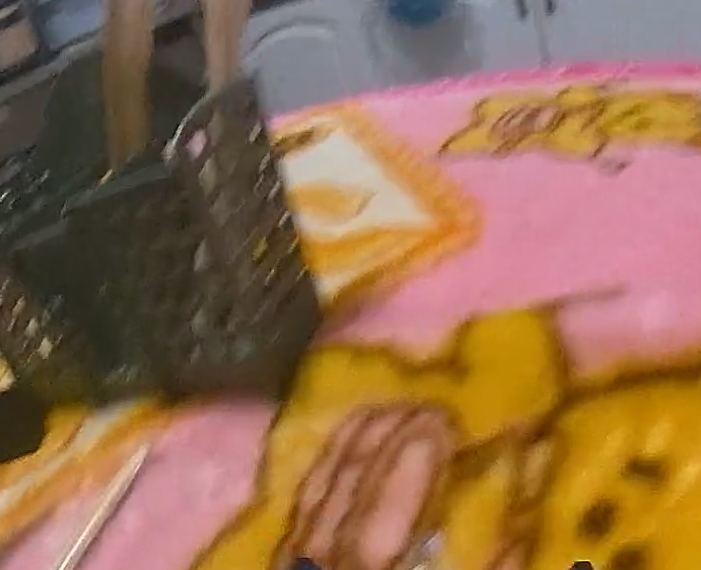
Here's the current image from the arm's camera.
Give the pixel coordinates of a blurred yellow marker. No blurred yellow marker in view
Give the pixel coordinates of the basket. (145, 287)
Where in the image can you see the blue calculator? Not in frame
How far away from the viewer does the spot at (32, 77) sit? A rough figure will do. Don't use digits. One hundred nine centimetres
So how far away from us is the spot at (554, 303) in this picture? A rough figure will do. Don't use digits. Twenty-three centimetres
